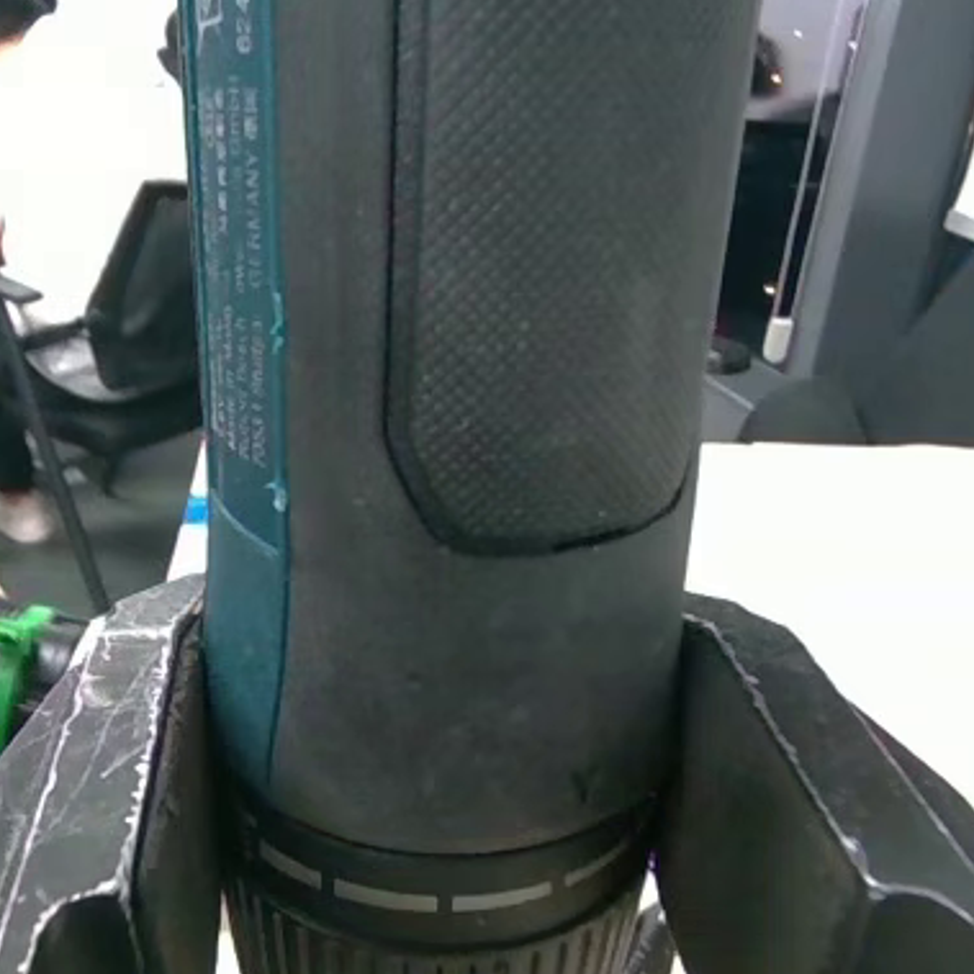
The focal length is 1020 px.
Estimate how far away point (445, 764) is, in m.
0.07
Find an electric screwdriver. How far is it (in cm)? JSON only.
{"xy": [487, 75], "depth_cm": 5.5}
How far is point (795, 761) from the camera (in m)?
0.06
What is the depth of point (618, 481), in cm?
6.4
